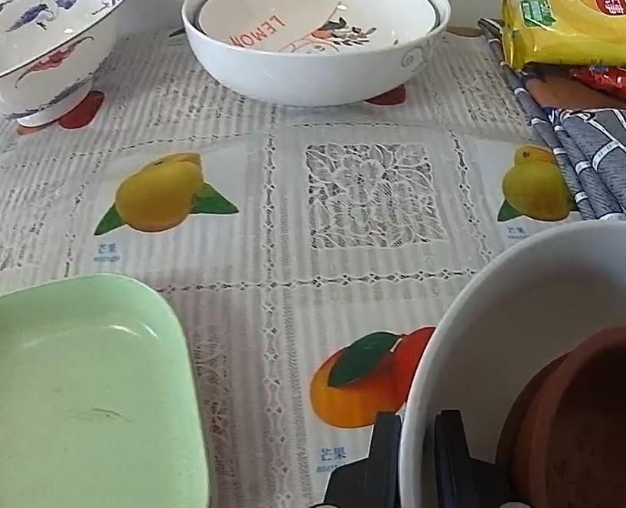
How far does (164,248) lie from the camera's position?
265 millimetres

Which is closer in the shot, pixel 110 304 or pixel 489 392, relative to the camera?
pixel 489 392

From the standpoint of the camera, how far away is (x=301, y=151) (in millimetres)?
299

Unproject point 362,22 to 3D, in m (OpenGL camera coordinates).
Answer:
(0.034, 0.204, -0.379)

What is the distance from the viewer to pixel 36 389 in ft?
0.665

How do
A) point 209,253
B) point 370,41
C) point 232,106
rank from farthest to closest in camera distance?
point 370,41 > point 232,106 > point 209,253

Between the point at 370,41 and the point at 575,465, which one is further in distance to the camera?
the point at 370,41

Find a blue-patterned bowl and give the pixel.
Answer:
(34, 42)

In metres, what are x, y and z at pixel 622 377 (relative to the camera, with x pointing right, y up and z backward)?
(0.080, -0.032, -0.101)

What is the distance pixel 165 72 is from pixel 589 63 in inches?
14.19

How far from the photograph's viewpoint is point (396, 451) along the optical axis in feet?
0.296

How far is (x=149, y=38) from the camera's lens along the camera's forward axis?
40.7cm

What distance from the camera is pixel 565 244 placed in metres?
0.108

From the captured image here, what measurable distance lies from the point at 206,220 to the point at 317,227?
0.218 feet

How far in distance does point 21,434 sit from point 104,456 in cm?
5.2

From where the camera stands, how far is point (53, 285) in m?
0.206

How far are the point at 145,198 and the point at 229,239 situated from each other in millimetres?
64

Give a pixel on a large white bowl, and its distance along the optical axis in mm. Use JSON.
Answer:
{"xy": [608, 294], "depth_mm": 115}

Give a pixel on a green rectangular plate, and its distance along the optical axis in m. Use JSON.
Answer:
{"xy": [64, 432], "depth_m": 0.193}

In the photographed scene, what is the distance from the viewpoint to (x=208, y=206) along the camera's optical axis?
278 mm

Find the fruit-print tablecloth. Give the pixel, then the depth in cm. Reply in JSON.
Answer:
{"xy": [347, 203], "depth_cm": 28.4}
